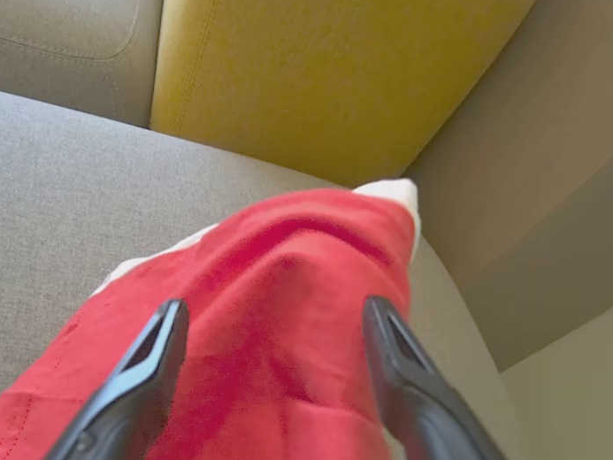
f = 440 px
<question>What depth does the camera see the spot at pixel [534, 158] at?</question>
<answer>Looks like 44.6 cm.</answer>
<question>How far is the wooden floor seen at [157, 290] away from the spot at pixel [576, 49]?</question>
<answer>I can't find the wooden floor in this picture.</answer>
<question>Give a pixel on a yellow back cushion, and its distance along the optical axis in centimeters.</question>
<answer>[338, 34], 42.7 cm</answer>
<question>How far does the camera sit from the spot at pixel [512, 24]?</question>
<answer>43.8 cm from the camera.</answer>
